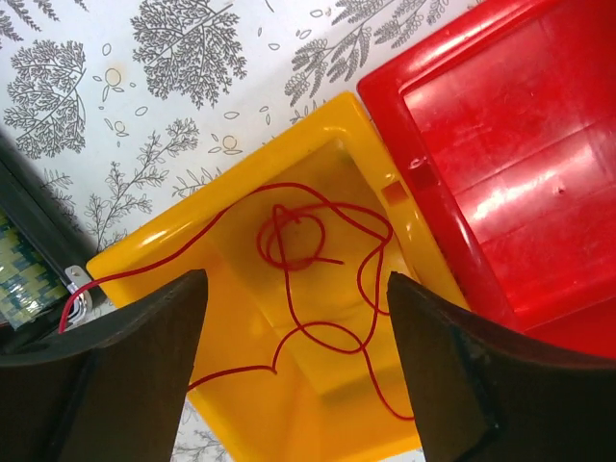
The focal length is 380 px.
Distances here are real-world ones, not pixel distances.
Measure the straight-line distance from point 89,75 to point 204,333. ~0.152 meters
Estimate depth: point 321,51. ~0.179 meters
i need the depth for point 343,78 ~0.181 meters
Point 89,75 or point 122,354: which one is nearer the camera? point 122,354
0.3 meters — is point 204,333 closer than that to the camera? Return a boolean. true
Along the viewing direction, how far away is point 269,260? ~0.216 meters
